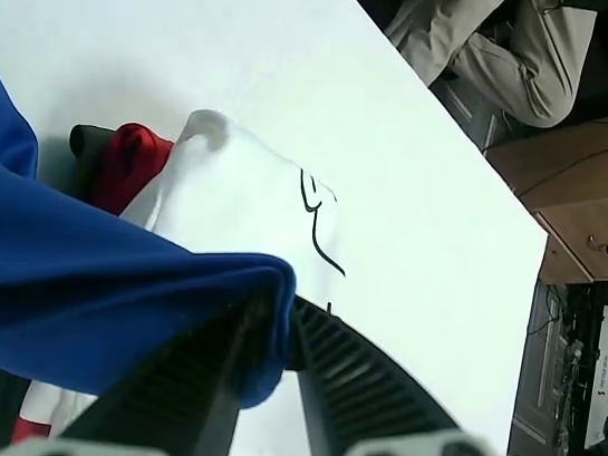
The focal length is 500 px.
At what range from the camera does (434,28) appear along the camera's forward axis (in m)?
1.29

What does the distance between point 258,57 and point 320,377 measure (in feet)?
0.84

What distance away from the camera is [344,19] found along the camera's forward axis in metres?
0.38

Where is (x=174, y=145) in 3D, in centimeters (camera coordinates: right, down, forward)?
(-5.4, -3.4, 21.0)

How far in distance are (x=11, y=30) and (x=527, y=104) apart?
140.1 cm

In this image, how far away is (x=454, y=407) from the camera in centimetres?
40.5

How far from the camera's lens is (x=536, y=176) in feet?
5.28

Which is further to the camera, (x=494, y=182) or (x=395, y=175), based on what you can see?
(x=494, y=182)

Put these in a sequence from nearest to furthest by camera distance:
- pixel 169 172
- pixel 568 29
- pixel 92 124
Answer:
1. pixel 169 172
2. pixel 92 124
3. pixel 568 29

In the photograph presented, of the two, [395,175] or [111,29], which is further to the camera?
[395,175]

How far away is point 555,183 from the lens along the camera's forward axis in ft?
5.05

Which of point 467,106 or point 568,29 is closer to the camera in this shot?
point 568,29

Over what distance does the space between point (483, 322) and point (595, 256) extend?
1.39 metres

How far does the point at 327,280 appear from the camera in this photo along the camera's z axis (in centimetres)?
28.4

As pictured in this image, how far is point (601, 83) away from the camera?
1.54 meters

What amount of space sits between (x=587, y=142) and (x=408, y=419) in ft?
5.71

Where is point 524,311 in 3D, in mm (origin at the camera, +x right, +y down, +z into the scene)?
(218, 83, 497)

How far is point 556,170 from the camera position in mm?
1574

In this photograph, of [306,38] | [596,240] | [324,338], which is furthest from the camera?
[596,240]

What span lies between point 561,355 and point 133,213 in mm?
2182

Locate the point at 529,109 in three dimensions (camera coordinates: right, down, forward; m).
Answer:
(0.621, -0.326, 1.395)

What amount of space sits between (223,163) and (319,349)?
110mm

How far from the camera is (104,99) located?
0.820ft
